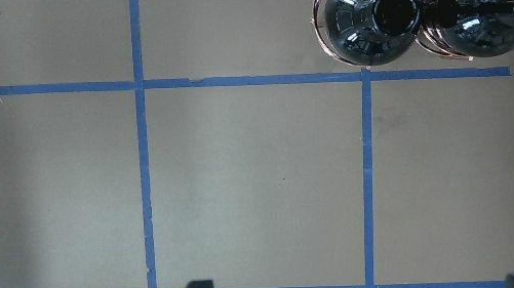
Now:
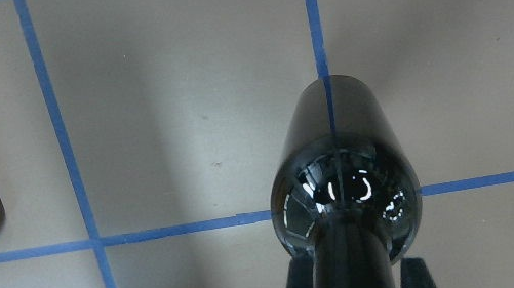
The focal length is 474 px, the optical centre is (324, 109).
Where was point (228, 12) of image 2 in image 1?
[78, 131]
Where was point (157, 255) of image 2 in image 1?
out of view
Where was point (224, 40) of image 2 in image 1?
[72, 152]
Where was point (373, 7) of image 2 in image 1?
[189, 142]
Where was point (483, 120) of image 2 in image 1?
[270, 241]
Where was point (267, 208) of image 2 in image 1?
out of view
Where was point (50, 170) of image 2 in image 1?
out of view
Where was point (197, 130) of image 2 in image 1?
[42, 219]
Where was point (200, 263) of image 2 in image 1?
out of view
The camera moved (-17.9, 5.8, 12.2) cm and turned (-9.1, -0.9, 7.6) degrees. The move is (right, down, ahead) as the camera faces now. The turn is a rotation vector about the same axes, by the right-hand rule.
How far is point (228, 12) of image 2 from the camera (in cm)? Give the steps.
Match in image 1: (78, 131)
Lens distortion: small
With the camera's turn undone = (78, 131) rotated by (9.1, 0.9, -7.6) degrees = (87, 88)
Disparity in x = 87 - 228 = -141 px
Pixels from centre = 87 - 324 = -237 px
Depth = (focal length · move right - pixels from centre · move ahead) / disparity = (474 · (-17.9) - (-237) · 12.2) / (-141) = (-8484.6 - (-2891.4)) / (-141) = -5593.2 / (-141) = 39.7 cm
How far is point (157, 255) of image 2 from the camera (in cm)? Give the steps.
Match in image 1: out of view, so can't triangulate
Depth by eye ≈ 45.7 cm
